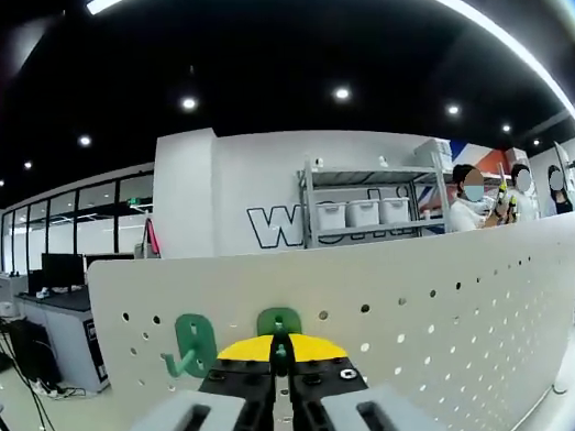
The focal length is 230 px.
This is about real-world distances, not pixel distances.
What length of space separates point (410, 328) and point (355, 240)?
254.3 cm

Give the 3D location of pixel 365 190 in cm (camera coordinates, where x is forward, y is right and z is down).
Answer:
(271.3, 95.1, -30.6)

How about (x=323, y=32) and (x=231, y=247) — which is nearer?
(x=323, y=32)

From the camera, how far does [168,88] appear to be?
2248 mm

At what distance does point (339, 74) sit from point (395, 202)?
1639mm

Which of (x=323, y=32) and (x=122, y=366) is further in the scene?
(x=323, y=32)

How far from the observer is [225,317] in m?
0.121

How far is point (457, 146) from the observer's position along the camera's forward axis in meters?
2.929

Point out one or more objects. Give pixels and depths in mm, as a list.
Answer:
- green hook (278, 322): 120 mm
- white perforated panel (448, 320): 125 mm

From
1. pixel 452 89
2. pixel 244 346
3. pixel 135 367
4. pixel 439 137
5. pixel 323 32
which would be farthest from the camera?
pixel 439 137

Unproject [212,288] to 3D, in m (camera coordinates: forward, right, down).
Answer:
(0.123, -0.043, 0.042)

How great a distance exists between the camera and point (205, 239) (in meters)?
2.241

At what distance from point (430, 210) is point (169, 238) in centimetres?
303.4

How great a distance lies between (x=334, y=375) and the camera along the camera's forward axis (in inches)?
2.52

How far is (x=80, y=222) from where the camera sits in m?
2.841

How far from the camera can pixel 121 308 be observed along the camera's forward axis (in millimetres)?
118

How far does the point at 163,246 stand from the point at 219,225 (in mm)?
674

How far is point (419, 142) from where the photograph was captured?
291.2 centimetres
